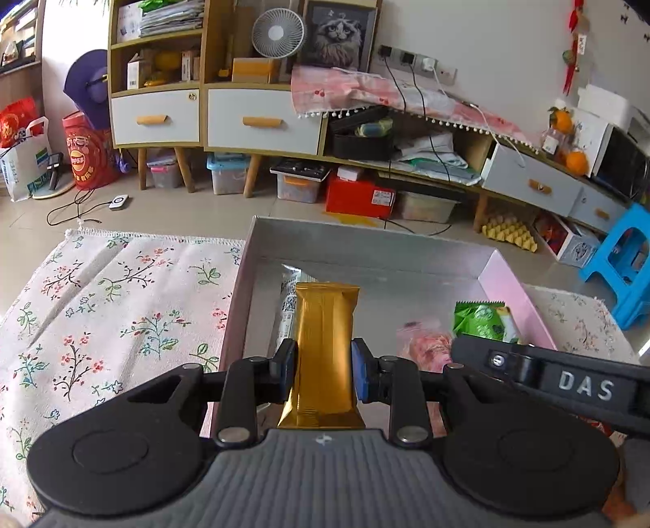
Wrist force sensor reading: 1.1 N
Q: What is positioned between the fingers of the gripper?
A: A shiny gold packet
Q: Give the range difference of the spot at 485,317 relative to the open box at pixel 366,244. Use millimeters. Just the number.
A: -70
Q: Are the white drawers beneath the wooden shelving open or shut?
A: The white drawers are shut.
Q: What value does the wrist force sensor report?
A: 1.1 N
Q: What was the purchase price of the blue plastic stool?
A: The price of the stool cannot be determined from the photo.
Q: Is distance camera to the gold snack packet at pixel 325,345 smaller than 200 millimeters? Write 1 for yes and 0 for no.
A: 1
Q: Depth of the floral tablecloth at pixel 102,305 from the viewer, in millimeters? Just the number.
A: 210
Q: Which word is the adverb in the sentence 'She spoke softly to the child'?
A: Softly
